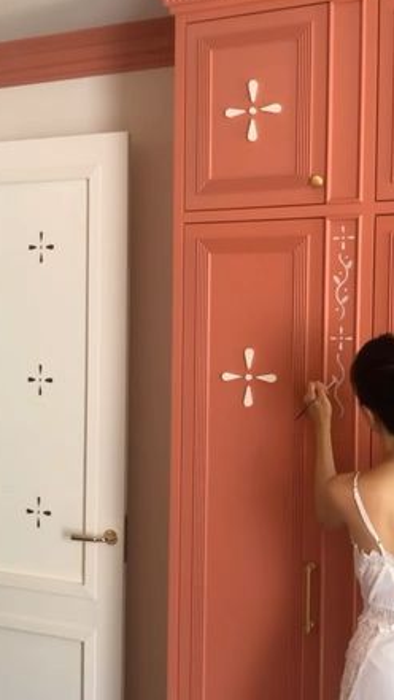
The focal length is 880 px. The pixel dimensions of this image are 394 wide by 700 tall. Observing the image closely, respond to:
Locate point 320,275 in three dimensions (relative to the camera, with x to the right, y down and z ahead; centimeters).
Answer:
(29, -18, 208)

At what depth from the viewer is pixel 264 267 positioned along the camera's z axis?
2.15 m

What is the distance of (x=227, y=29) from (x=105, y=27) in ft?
2.18

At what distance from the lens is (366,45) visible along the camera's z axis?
2.02 m

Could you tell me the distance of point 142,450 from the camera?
2.78 metres

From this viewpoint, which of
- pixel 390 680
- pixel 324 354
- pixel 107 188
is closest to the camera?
pixel 390 680

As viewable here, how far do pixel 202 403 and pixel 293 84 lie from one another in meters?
0.81

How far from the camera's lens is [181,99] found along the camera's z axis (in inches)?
88.5

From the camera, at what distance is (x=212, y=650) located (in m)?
2.21

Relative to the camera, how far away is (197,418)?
222 cm

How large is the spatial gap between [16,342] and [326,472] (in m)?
1.26

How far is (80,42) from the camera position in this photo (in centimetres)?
278

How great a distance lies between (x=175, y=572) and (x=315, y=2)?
1.44 m

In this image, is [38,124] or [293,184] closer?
[293,184]

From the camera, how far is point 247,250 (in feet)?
7.10

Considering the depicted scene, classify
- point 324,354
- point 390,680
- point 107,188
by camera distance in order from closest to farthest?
point 390,680
point 324,354
point 107,188

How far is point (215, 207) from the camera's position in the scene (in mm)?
2198

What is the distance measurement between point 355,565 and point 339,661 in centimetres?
29

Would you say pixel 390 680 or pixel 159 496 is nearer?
pixel 390 680

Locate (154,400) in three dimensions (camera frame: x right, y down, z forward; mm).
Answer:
(-132, 160, 2764)

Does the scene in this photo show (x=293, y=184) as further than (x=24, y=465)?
No

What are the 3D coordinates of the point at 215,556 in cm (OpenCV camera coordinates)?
(5, 52, 221)

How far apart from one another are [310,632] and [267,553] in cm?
21
